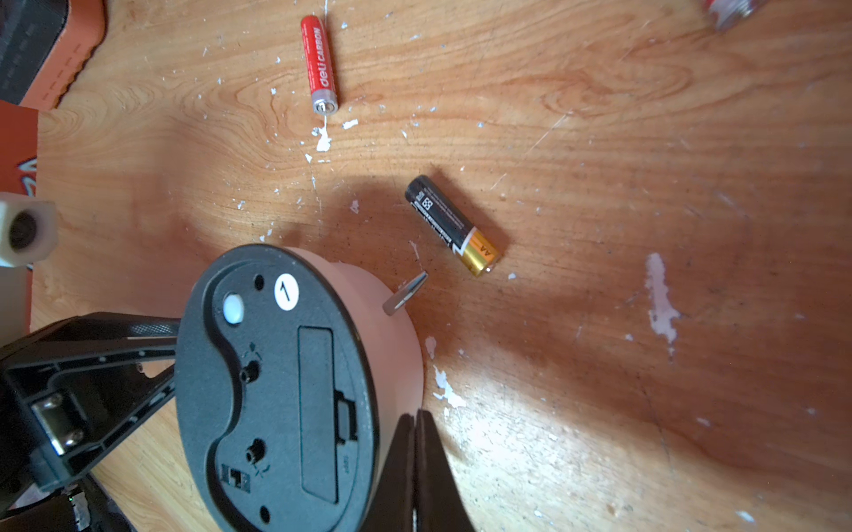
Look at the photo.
| delta to the dark red battery @ (317, 54) (gripper frame) (inches) | left: 2.2, up: 4.3 and forward: 5.0 |
